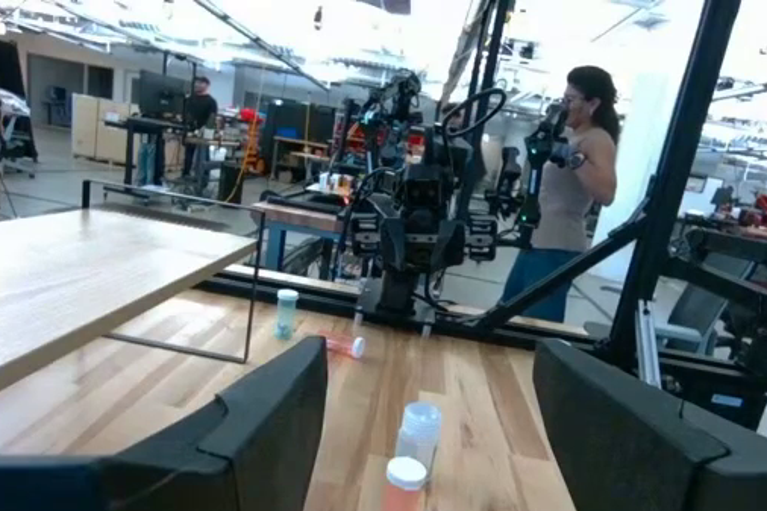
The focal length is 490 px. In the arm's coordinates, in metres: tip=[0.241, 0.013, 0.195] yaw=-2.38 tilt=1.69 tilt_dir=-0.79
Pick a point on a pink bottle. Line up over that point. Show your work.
Pink bottle: pixel (403, 469)
Going straight down, the gripper lands: below the image
Offset right in the image ≈ 0.019 m
Offset up in the image ≈ 0.185 m
Image right, in the arm's axes = (cos(yaw), sin(yaw)) = (cos(-2.38), sin(-2.38)) = (-0.724, -0.690)
Image up, in the arm's axes = (-sin(yaw), cos(yaw)) = (0.690, -0.724)
Move = offset right * image right + offset up * image up = 0.019 * (-0.724, -0.690) + 0.185 * (0.690, -0.724) = (0.114, -0.147) m
New position = tip + move = (0.241, 0.013) + (0.114, -0.147) = (0.355, -0.134) m
Distance to move = sqrt(0.114^2 + (-0.147)^2) = 0.186 m
Already lined up (within 0.02 m)? 0.186 >= 0.02, so no
